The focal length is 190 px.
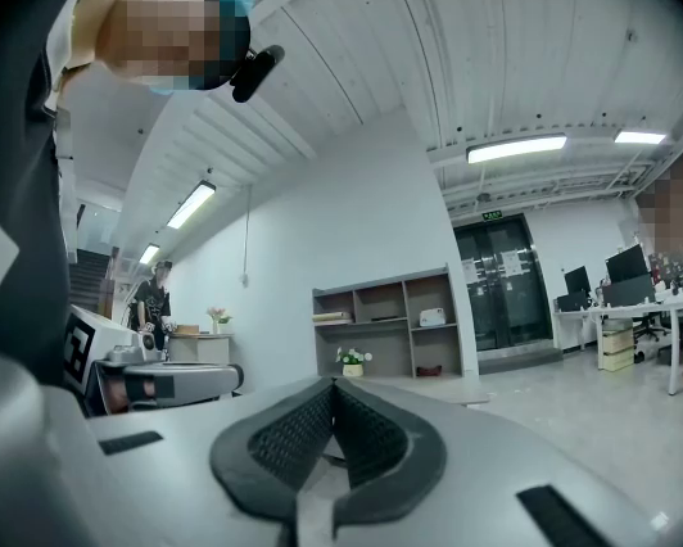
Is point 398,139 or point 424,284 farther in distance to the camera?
point 398,139

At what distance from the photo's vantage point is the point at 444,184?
2581 mm

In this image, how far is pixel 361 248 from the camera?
1.407 metres

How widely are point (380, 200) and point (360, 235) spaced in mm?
309

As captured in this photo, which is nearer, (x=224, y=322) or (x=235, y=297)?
(x=224, y=322)

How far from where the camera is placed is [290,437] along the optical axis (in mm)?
60

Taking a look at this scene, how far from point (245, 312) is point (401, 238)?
1664 mm

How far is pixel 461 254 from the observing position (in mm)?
3555

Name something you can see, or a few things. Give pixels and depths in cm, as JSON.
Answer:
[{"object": "green sign", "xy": [492, 216], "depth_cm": 279.3}, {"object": "door", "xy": [497, 285], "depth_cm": 311.2}]

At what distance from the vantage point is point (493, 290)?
3.131 metres

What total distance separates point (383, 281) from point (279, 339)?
1.057 meters

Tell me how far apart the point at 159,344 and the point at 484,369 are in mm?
4583

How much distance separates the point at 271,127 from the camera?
1667 mm

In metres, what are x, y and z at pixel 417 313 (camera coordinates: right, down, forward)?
(0.466, 0.242, 1.118)

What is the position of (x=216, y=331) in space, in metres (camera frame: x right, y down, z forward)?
(-1.401, 0.639, 1.869)

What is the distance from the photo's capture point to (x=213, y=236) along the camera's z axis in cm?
258.9

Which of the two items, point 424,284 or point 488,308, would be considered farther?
point 488,308

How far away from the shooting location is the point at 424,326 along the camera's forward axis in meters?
1.000
